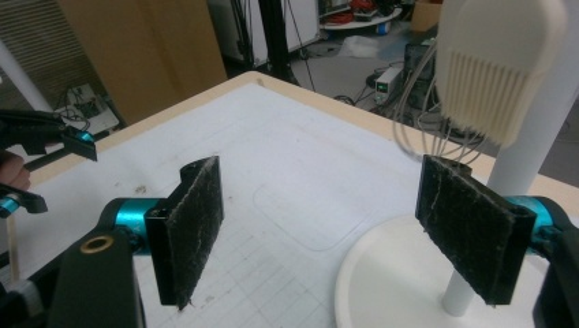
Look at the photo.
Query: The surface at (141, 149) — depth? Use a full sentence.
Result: The surface at (141, 149) has a depth from the camera of 560 mm.
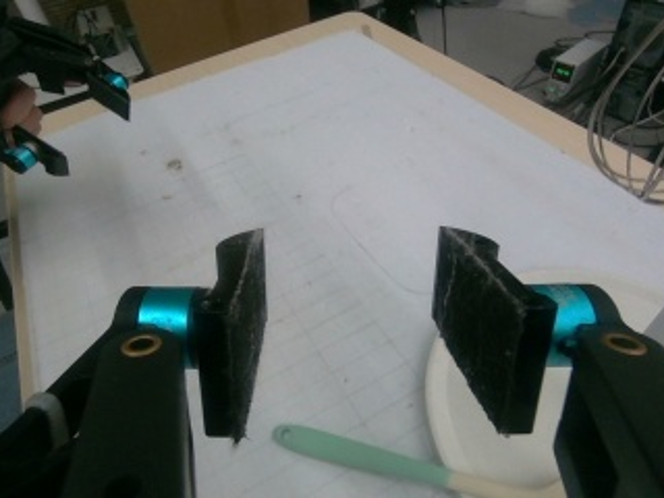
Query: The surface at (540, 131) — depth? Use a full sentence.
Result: The surface at (540, 131) has a depth from the camera of 477 mm.
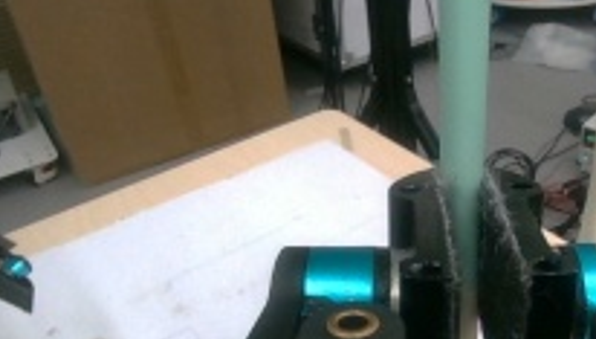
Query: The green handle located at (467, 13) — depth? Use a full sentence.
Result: The green handle located at (467, 13) has a depth from the camera of 87 mm.
